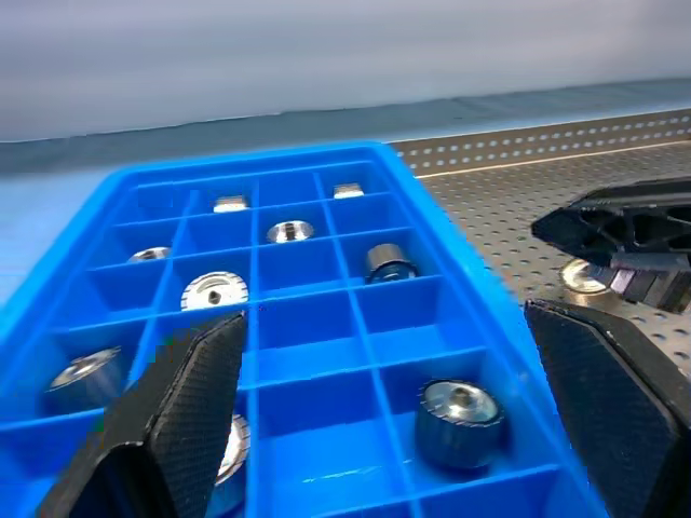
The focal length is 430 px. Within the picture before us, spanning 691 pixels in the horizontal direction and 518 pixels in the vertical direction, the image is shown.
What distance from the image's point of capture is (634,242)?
15.7 cm

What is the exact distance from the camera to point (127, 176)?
0.316 m

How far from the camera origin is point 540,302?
10.1cm

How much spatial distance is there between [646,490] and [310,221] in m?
0.253

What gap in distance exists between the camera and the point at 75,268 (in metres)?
0.235

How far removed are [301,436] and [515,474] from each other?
3.66 inches

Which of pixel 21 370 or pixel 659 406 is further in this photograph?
pixel 21 370

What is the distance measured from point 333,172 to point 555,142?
0.322 m

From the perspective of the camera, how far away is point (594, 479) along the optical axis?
78 millimetres

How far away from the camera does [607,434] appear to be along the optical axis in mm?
72

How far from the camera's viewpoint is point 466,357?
0.602ft

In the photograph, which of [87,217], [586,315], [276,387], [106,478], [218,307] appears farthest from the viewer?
[87,217]

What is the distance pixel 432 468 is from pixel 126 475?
14.3 centimetres

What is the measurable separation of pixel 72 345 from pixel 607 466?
0.218 meters

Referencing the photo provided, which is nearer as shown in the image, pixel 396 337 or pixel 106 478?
pixel 106 478

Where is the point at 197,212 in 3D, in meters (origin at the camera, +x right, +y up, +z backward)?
(-0.108, 0.035, -0.309)

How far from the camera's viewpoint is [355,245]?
265mm

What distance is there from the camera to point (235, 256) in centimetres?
25.3

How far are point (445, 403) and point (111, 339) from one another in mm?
157

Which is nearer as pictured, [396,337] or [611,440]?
[611,440]

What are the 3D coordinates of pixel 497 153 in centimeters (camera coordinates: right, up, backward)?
(17.9, 12.7, -50.5)

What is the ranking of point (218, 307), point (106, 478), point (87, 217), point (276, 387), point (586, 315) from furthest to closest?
point (87, 217) > point (218, 307) > point (276, 387) > point (586, 315) > point (106, 478)

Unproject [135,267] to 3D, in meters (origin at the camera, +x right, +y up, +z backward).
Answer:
(-0.120, -0.004, -0.243)
